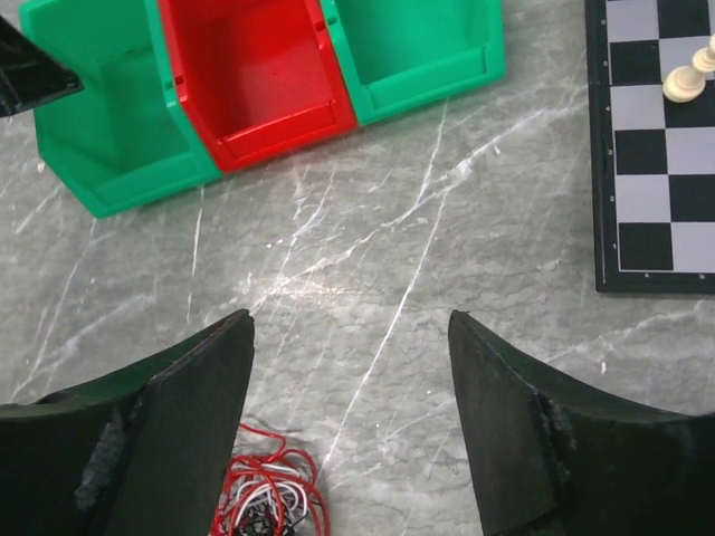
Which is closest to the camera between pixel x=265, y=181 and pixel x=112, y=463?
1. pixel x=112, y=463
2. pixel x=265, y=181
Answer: 1.
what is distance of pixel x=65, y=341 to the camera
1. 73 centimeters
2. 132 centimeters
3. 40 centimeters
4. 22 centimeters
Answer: 3.
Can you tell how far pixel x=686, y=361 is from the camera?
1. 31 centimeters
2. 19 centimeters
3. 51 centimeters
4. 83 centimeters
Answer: 1.
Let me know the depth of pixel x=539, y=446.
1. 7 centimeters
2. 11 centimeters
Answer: 1.
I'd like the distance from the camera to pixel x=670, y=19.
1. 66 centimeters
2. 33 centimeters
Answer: 2.
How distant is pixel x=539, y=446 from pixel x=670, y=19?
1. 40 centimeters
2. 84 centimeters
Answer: 1.
